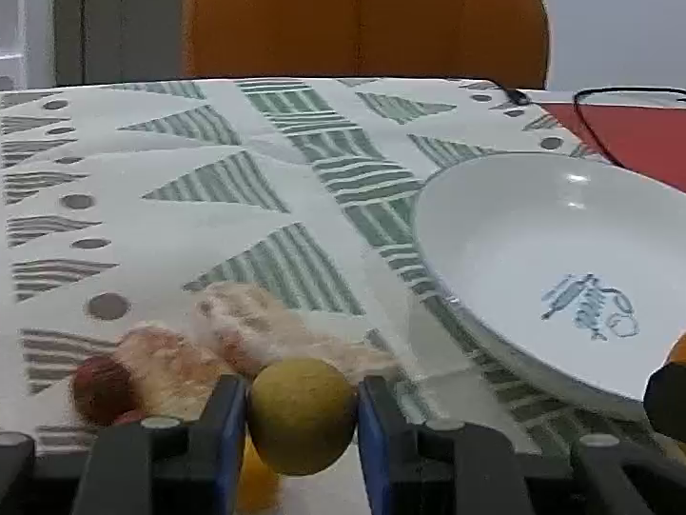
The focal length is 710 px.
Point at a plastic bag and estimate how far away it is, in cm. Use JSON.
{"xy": [257, 327], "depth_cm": 27.6}
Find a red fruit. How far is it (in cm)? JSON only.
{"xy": [102, 391], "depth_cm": 24.0}
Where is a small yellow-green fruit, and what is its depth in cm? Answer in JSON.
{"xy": [302, 415], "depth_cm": 13.6}
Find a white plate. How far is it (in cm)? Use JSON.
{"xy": [504, 237], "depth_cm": 36.9}
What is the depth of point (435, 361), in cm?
29.5
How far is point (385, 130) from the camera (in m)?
0.482
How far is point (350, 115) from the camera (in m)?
0.511
